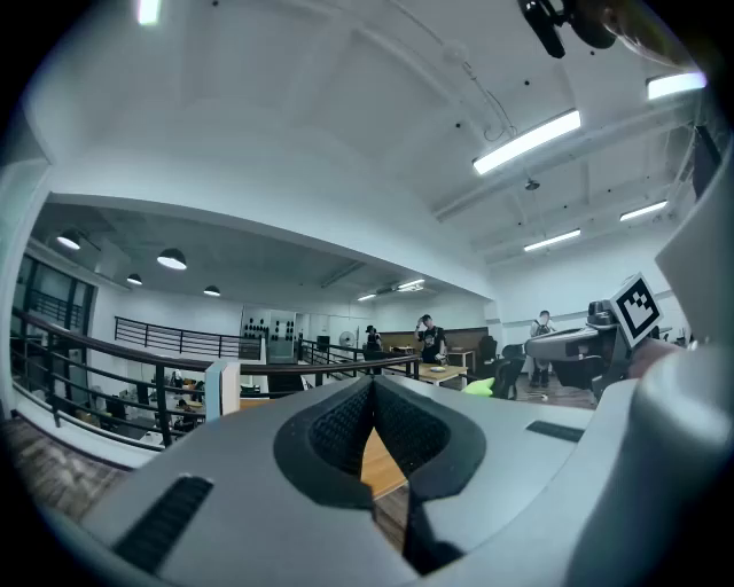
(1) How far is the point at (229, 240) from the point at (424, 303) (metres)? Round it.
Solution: 6.0 m.
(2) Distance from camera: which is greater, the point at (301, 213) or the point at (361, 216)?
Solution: The point at (361, 216).
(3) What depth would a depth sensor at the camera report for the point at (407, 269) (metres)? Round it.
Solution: 2.3 m.
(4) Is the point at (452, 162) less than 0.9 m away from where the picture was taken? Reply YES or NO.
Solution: NO.
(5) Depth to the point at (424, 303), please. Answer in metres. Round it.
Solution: 5.9 m.
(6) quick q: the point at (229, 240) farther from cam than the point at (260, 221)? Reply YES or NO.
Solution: YES.
